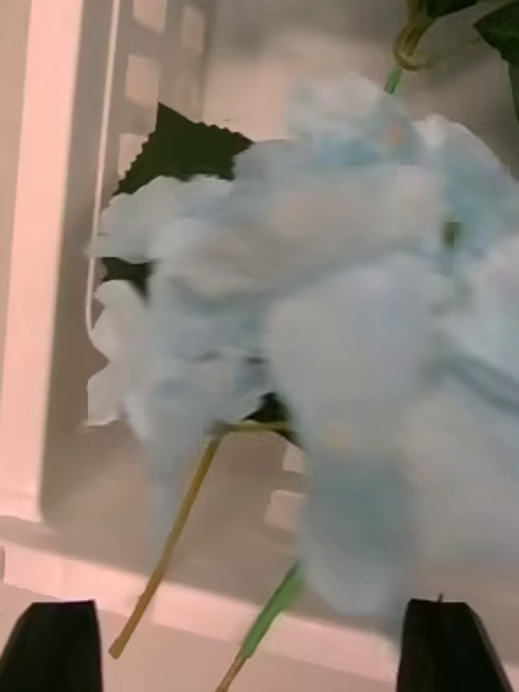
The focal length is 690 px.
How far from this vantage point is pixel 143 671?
1.178ft

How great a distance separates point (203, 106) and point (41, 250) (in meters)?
0.119

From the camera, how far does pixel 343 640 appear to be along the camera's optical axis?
0.654 feet

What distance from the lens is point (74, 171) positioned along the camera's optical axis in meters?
0.199

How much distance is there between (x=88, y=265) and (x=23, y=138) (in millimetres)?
43

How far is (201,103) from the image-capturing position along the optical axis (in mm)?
283

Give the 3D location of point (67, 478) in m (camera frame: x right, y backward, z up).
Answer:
(-0.061, -0.225, -0.042)

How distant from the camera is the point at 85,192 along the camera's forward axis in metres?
0.206

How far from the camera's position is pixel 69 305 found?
210 mm

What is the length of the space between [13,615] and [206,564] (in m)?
0.206

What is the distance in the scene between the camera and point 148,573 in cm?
20.9

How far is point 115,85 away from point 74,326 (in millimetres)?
78

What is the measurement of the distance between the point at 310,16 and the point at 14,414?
19.2 cm

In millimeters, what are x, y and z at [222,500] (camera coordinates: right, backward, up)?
(-13, -244, -53)

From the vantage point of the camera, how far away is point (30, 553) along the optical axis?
21.2 centimetres

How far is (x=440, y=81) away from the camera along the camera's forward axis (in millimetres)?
268

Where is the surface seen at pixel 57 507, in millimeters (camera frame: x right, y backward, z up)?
(-63, -218, -50)

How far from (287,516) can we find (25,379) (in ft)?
0.325
